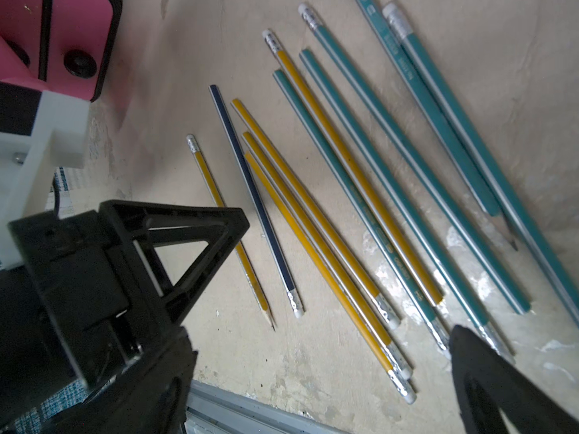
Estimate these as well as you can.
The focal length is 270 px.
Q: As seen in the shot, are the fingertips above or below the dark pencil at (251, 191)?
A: Below
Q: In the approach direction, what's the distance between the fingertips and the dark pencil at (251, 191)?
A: 130 mm
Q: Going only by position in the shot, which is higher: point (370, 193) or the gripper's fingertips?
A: Point (370, 193)
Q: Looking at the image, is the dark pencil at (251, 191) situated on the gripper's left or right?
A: Left
